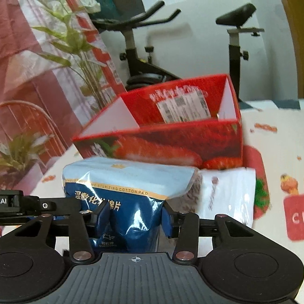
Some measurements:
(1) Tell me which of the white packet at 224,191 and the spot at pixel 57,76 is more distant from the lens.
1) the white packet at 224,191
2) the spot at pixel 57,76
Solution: 2
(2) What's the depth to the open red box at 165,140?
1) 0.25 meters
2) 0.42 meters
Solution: 1
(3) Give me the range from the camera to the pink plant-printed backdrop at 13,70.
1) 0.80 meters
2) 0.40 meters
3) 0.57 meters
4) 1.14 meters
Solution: 2
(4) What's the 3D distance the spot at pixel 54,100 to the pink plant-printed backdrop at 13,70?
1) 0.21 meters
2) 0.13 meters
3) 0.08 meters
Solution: 1
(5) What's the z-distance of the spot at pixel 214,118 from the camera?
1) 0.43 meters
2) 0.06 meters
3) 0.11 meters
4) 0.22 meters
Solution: 1
